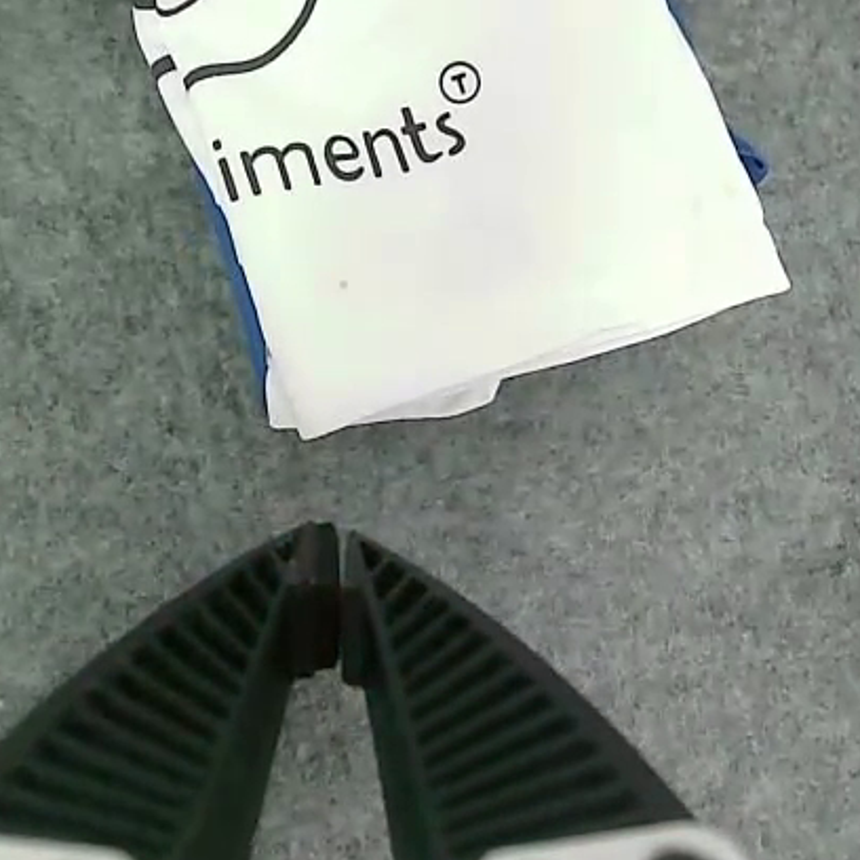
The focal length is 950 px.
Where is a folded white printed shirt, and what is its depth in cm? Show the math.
Location: (506, 251)
Edge pixels: (205, 179), (670, 15)
Size in pixels = √((670 − 205)² + (179 − 15)²) = 493 px
Real size ≈ 13.9 cm
Distance from the camera = focal length × real size ÷ size in pixels = 950 × 13.9 ÷ 493 = 26.8 cm
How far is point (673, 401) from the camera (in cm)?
31.1
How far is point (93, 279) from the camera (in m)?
0.277
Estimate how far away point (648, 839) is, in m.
0.076
